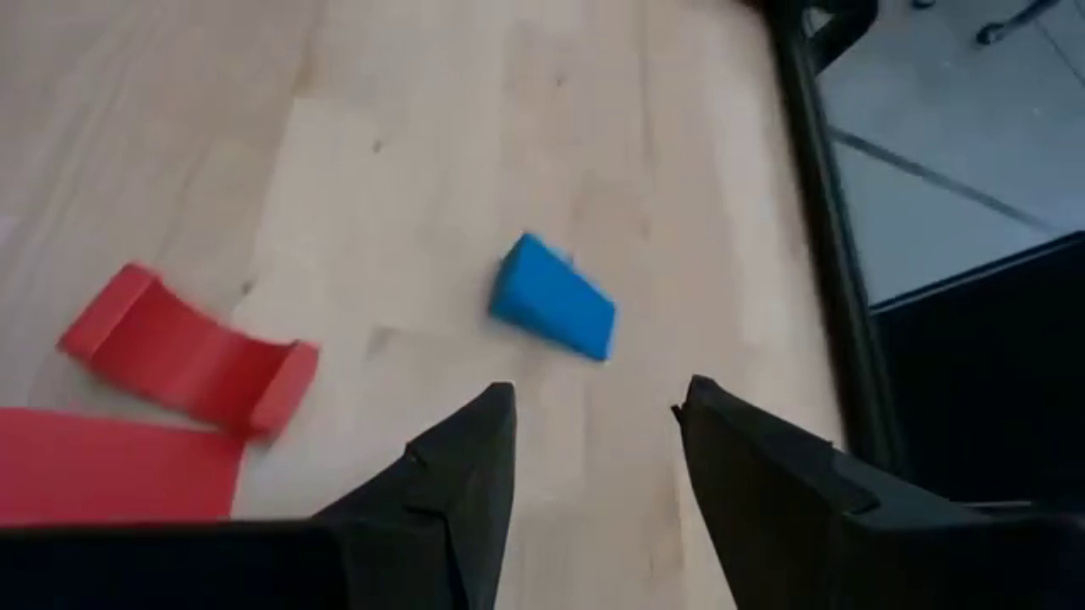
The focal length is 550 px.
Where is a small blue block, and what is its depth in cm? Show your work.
Position in the image: (545, 299)
Edge pixels: (543, 335), (572, 268)
Size in pixels = sqrt((572 - 543)^2 + (335 - 268)^2) = 73 px
Physical size ≈ 3.1 cm
Depth = focal length * physical size / size in pixels = 550 * 3.1 / 73 = 23.4 cm
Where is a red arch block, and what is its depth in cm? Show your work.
Position in the image: (231, 378)
Edge pixels: (165, 404), (206, 315)
Size in pixels = sqrt((206 - 165)^2 + (404 - 315)^2) = 98 px
Physical size ≈ 3.0 cm
Depth = focal length * physical size / size in pixels = 550 * 3.0 / 98 = 16.8 cm
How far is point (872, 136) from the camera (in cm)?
206.8
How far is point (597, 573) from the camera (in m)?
0.215
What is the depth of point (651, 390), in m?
0.257
